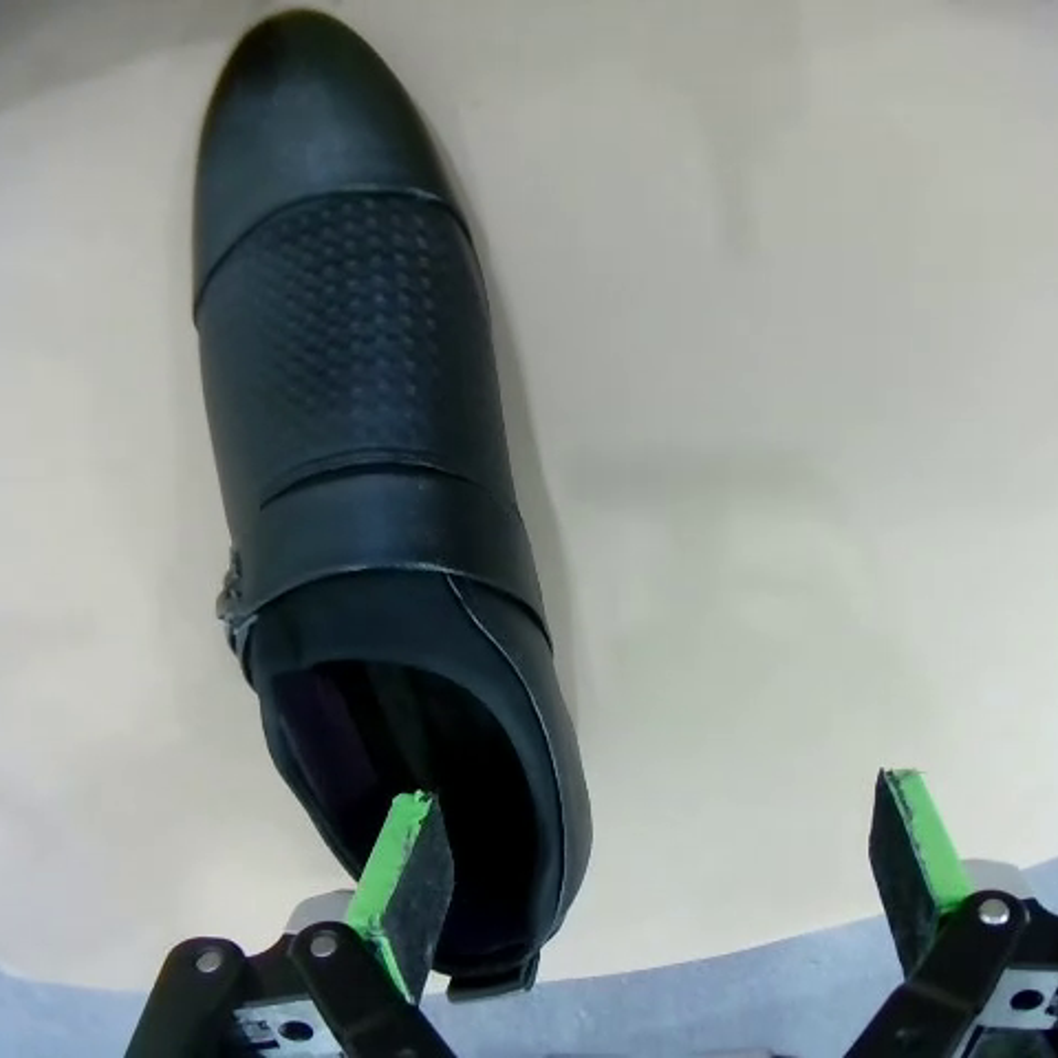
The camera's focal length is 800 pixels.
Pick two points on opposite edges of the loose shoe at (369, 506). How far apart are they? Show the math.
True size ≈ 7.1 cm
Edge pixels: (230, 535), (513, 477)
Size in the image = √((513 - 230)² + (535 - 477)²) = 289 px
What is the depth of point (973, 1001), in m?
0.072
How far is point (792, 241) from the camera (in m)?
0.227
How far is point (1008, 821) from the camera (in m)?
0.295
